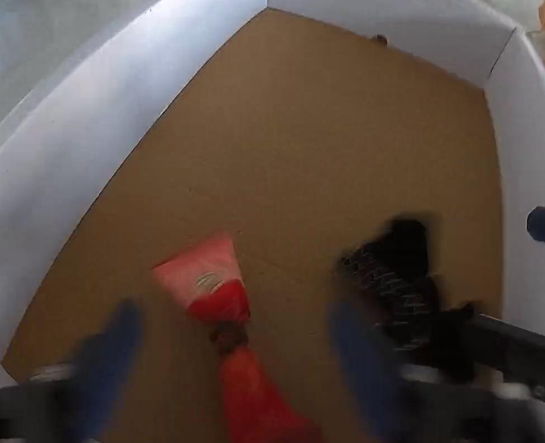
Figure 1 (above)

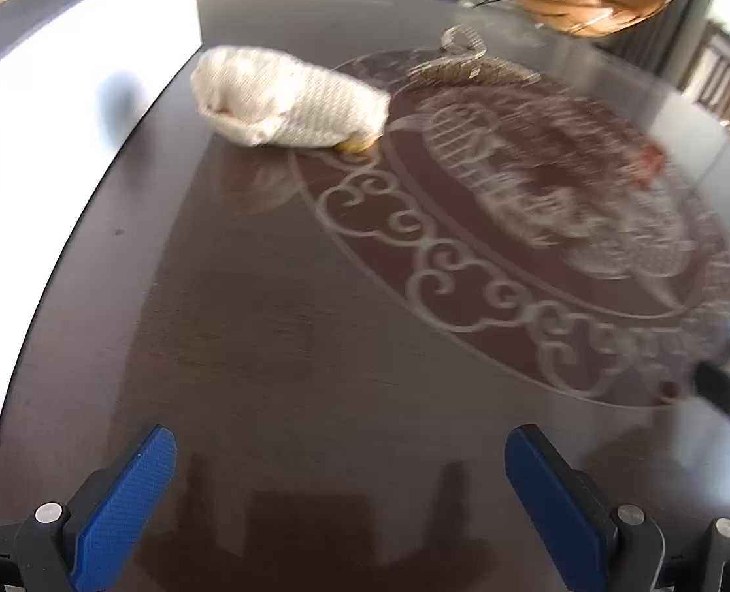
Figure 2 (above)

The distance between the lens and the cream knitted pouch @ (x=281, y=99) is 7 inches.
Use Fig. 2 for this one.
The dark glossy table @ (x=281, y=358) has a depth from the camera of 6 inches.
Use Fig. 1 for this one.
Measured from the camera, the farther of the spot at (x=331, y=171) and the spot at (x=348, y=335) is the spot at (x=331, y=171).
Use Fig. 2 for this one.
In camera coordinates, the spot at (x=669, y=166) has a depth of 11 inches.
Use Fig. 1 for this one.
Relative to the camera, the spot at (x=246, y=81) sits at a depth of 12 inches.
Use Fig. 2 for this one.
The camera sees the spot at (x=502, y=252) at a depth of 7 inches.
